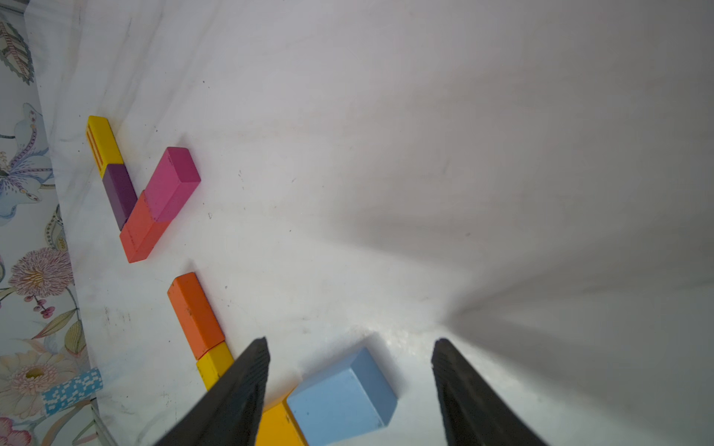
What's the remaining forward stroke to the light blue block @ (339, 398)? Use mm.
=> 9 mm
